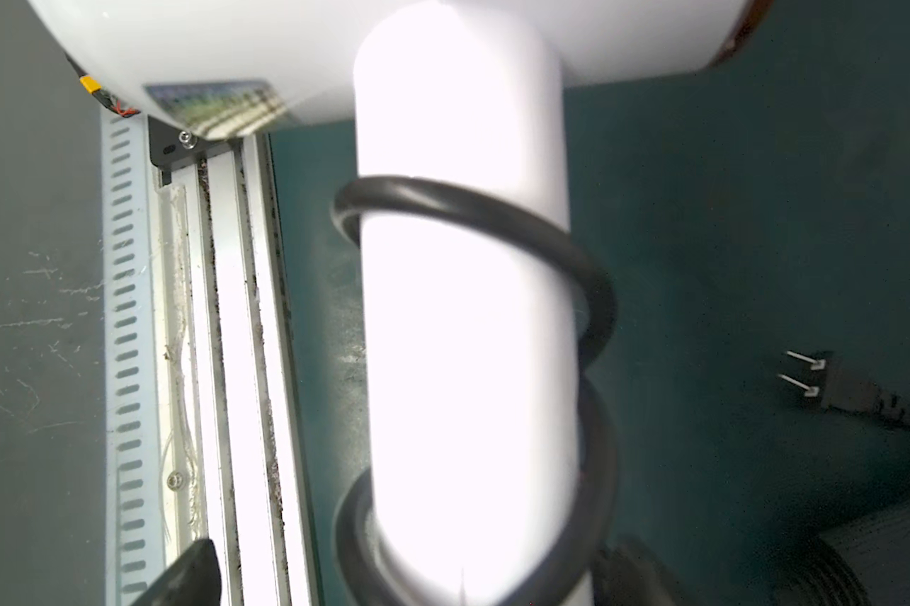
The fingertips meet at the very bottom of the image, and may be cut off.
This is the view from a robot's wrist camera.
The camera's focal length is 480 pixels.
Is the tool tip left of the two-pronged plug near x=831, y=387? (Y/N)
Y
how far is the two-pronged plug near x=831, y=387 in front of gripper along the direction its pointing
12 centimeters
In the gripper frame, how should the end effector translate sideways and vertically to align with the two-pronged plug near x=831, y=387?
20 centimeters to the right and 5 centimeters down
